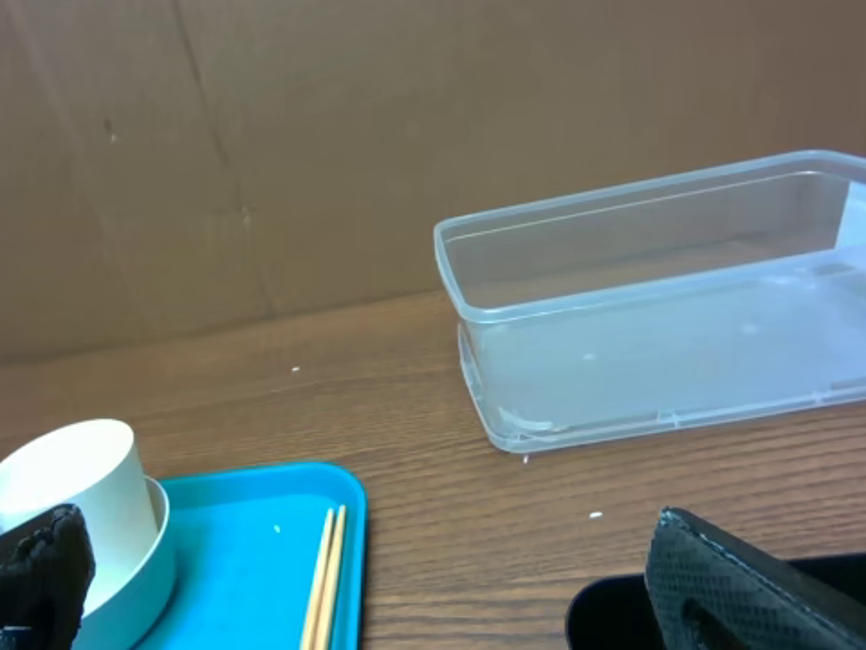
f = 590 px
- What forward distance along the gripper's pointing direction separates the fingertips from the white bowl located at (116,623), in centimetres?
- Roughly 12.4 centimetres.
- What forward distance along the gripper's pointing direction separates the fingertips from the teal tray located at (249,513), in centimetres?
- Roughly 21.7 centimetres.
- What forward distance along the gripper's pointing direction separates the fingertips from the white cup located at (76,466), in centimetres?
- Roughly 17.9 centimetres.
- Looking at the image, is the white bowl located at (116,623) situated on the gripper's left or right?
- Left.
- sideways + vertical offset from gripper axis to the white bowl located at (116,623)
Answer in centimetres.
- 12.3 centimetres to the left; 18.0 centimetres down.
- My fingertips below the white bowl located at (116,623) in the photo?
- No.
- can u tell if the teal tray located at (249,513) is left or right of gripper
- Left.
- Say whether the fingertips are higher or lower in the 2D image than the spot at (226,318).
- Lower.
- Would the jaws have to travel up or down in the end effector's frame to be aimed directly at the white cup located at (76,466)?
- Down.
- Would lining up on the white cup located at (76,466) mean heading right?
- No.
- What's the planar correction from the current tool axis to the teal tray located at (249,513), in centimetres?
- 7.6 centimetres to the left; 19.5 centimetres down.
